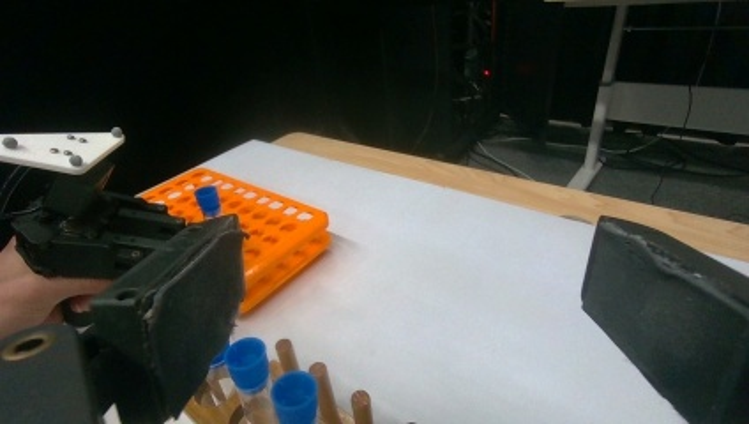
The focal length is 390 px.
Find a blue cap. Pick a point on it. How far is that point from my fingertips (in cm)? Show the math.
Where the fingertips would meet: pixel (404, 233), depth ≈ 11.2 cm
Blue cap: pixel (295, 387), depth ≈ 14.0 cm
Ahead = object depth - fingertip depth = 14.0 - 11.2 = 2.8 cm
Right of the fingertips ≈ -3.7 cm
Down from the fingertips ≈ 5.8 cm
Distance = sqrt(ahead^2 + right^2 + down^2) = sqrt(2.8^2 + (-3.7)^2 + 5.8^2) = 7.4 cm
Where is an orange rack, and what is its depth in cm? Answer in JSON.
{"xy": [285, 225], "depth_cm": 37.3}
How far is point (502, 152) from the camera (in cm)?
195.5
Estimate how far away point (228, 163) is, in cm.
63.0
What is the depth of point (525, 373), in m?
0.265
